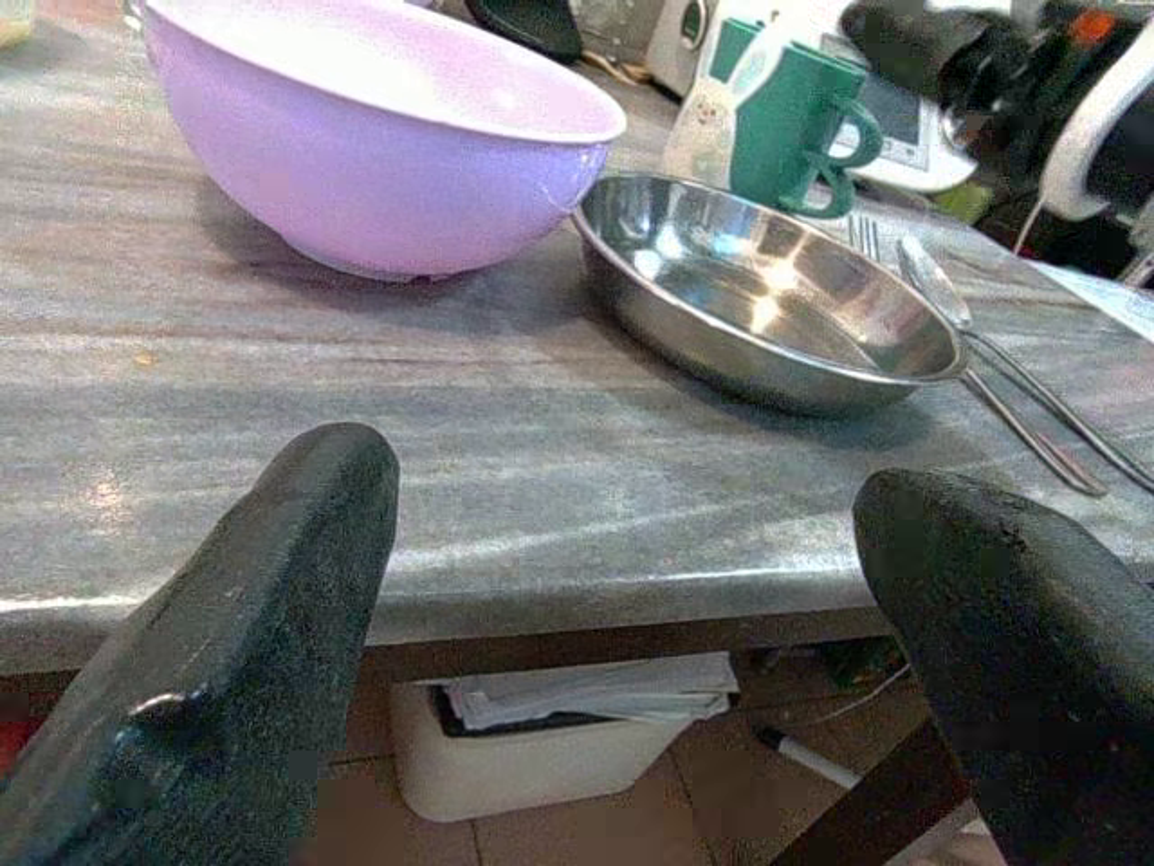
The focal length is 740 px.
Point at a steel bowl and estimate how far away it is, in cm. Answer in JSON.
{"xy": [769, 287], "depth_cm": 31.0}
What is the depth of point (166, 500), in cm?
14.3
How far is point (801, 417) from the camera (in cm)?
24.6
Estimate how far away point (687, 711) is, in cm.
78.3
